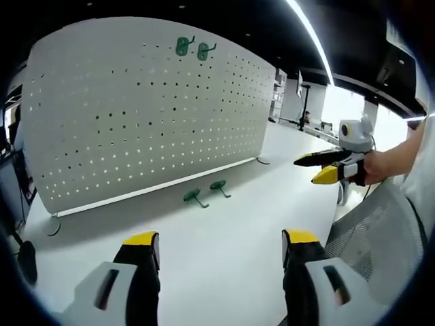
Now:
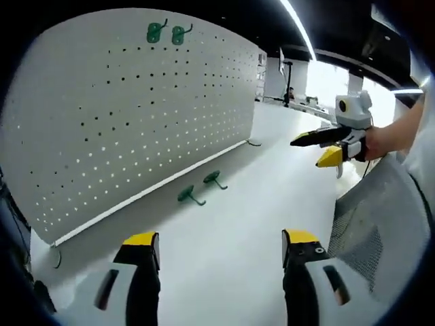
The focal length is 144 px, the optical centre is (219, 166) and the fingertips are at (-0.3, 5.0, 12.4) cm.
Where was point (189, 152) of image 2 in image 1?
[201, 159]
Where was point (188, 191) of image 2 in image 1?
[194, 194]
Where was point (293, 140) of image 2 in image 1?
[297, 160]
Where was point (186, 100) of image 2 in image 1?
[204, 112]
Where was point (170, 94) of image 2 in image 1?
[190, 104]
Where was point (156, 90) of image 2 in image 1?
[179, 99]
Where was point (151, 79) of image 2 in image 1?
[176, 88]
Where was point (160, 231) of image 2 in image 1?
[162, 228]
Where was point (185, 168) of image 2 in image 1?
[195, 173]
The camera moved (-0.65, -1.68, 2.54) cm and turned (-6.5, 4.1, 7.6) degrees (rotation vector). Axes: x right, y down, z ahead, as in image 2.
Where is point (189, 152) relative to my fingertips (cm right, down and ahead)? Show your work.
Same point in image 1: (201, 159)
Lens distortion: small
With the camera's turn undone = (201, 159) rotated by (6.5, -4.1, -7.6) degrees = (188, 146)
Shift in y = 146 − 152 = -6 px, too small to triangulate
Estimated depth ≈ 33.9 cm
Right of the camera = (x − centre x) × depth ÷ focal length = (189 − 219) × 33.9 ÷ 144 = -7.1 cm
Down from the camera = (y − centre y) × depth ÷ focal length = (152 − 166) × 33.9 ÷ 144 = -3.3 cm
From the fingertips = (right, down, depth) − fingertips = (-7.1, -3.3, 33.9) − (-0.3, 5.0, 12.4) = (-6.8, -8.3, 21.5) cm
Between the fingers? no
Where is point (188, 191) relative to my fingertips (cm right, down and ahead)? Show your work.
Same point in image 1: (194, 194)
Lens distortion: small
With the camera's turn undone = (194, 194) rotated by (6.5, -4.1, -7.6) degrees = (187, 181)
Shift in y = 181 − 191 = -10 px
Pixels from centre = 181 − 166 = 15 px
Depth = (focal length × move down − pixels from centre × move ahead) ÷ shift = (144 × (-1.68) − 15 × 2.54) ÷ (-10) = (-241.92 − 38.1) ÷ (-10) = -280.02 ÷ (-10) = 28.0 cm
Right of the camera ≈ -6.1 cm
Down from the camera ≈ 5.1 cm
From the fingertips = (right, down, depth) − fingertips = (-6.1, 5.1, 28.0) − (-0.3, 5.0, 12.4) = (-5.8, 0.1, 15.6) cm
Between the fingers? no
